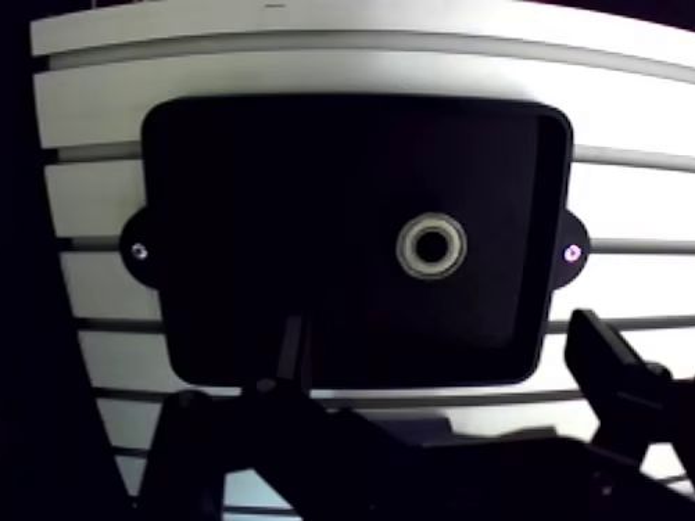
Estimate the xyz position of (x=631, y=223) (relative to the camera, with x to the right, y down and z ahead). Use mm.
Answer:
(156, -21, 263)

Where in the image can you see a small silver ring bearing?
(433, 247)

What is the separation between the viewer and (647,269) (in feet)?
0.898

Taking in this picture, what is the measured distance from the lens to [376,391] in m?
0.300

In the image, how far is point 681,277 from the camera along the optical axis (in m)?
0.276

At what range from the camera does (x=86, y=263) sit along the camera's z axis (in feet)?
0.887

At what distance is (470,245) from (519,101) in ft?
0.242

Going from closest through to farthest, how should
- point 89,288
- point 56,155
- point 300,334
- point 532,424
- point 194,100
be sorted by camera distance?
1. point 300,334
2. point 194,100
3. point 56,155
4. point 89,288
5. point 532,424

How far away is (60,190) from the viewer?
0.254m

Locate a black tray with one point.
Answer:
(250,208)

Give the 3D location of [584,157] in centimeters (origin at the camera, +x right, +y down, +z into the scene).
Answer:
(12.3, -5.4, 25.3)

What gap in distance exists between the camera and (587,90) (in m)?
0.236

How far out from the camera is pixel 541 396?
311mm

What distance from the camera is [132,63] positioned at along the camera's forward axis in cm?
23.1

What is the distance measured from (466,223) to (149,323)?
18.3 centimetres

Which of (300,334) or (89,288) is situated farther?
(89,288)

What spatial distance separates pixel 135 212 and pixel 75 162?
43mm

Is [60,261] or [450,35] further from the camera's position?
[60,261]

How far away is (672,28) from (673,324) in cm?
18.1
